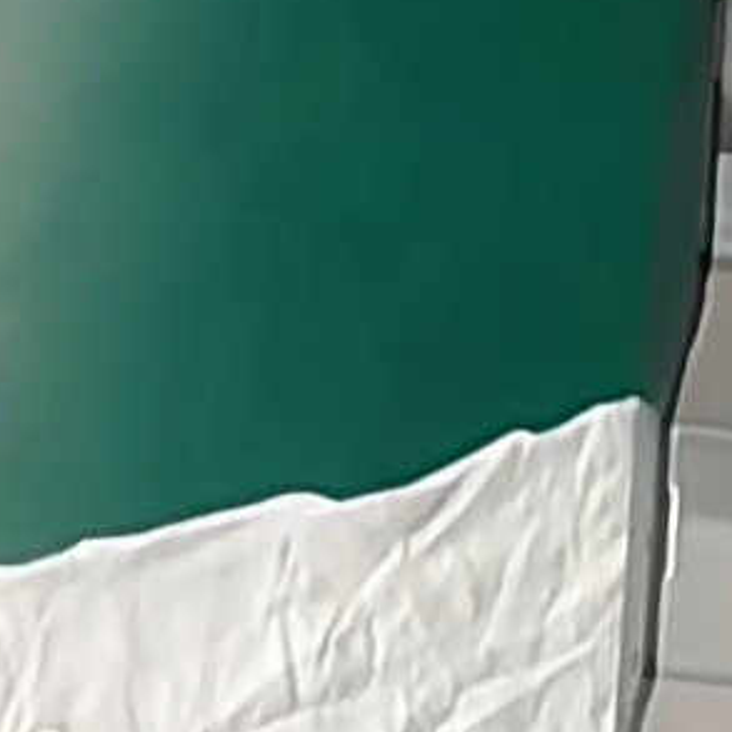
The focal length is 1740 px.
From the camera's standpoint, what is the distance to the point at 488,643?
1.400ft

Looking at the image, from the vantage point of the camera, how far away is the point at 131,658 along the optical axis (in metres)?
0.431

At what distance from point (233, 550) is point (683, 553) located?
132mm

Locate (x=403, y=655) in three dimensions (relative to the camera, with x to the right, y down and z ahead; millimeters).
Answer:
(9, 69, 427)

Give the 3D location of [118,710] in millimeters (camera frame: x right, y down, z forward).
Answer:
(-57, 80, 424)

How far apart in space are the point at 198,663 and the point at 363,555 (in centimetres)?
4.7

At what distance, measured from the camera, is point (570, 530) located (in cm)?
44.4

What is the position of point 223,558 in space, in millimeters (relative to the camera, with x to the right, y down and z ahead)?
(-35, 47, 443)

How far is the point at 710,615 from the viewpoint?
1.148ft

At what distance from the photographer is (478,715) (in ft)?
1.373

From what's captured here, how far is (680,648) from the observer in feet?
1.141

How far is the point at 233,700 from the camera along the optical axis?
1.394ft

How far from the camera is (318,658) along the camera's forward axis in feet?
1.405

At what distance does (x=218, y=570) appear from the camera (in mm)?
442
